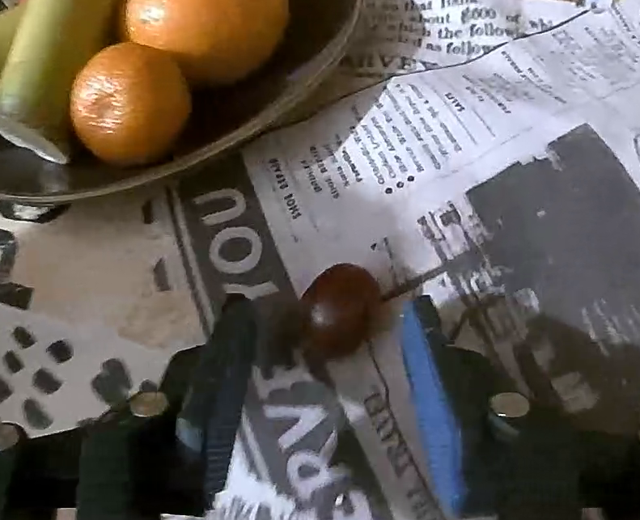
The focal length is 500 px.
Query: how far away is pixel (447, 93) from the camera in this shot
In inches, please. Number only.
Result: 6.6
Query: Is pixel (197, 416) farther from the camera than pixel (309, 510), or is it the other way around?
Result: pixel (309, 510)
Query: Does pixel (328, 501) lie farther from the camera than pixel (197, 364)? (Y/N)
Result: Y
